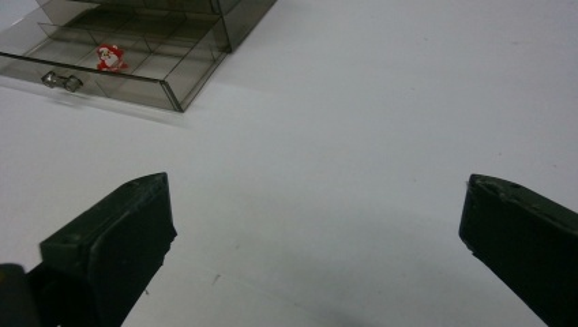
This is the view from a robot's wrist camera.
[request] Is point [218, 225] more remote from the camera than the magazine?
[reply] No magazine visible.
